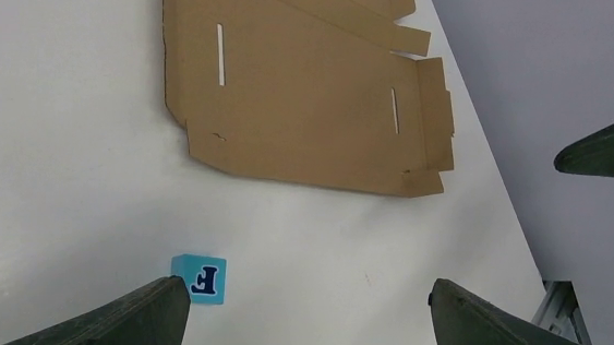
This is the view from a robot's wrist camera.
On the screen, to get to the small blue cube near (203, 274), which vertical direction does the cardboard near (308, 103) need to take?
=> down
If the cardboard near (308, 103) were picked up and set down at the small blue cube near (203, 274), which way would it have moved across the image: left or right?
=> left
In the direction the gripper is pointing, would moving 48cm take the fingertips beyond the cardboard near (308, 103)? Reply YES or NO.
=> YES.
